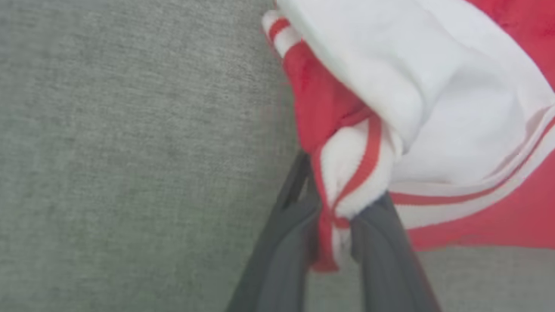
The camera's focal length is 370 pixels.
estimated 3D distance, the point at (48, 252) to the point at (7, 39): 7.2 centimetres
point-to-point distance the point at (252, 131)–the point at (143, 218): 4.8 centimetres
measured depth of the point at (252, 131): 14.7 centimetres
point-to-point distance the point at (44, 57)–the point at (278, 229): 11.0 centimetres
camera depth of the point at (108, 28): 14.2 centimetres
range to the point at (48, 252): 13.3 centimetres
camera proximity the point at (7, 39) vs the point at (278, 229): The point at (278, 229)
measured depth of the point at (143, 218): 13.8 centimetres
